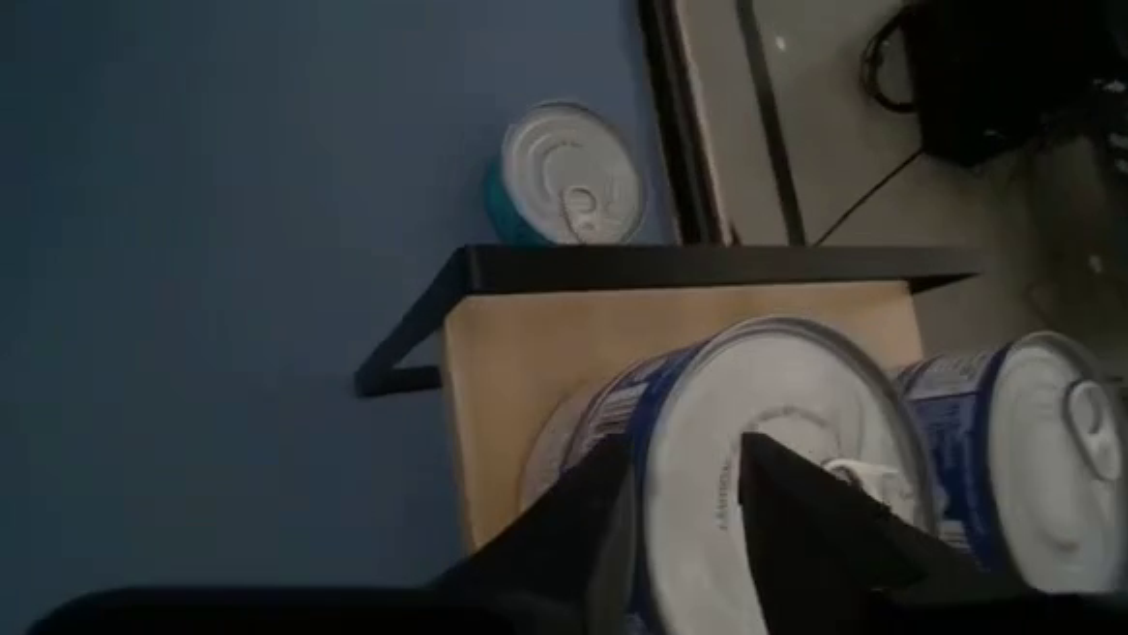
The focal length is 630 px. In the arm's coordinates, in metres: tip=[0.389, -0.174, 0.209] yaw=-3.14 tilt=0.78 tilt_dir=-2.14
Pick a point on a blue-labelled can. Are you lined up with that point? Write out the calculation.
Blue-labelled can: at (1016, 407)
Spot straight below the gripper: (652, 465)
Offset right in the picture ~ 0.130 m
Offset up in the picture ~ 0.024 m
Picture right, in the arm's axes = (cos(yaw), sin(yaw)) = (cos(-3.14), sin(-3.14)) = (-1.000, -0.002)
Picture up, in the arm's axes = (-sin(yaw), cos(yaw)) = (0.002, -1.000)
Move = offset right * picture right + offset up * picture up = 0.130 * (-1.000, -0.002) + 0.024 * (0.002, -1.000) = (-0.130, -0.024) m
Goal = tip + move = (0.389, -0.174) + (-0.130, -0.024) = (0.259, -0.198) m
Length of the move = sqrt((-0.130)**2 + (-0.024)**2) = 0.132 m
Lined up (within 0.02 m)? 0.132 >= 0.02, so no
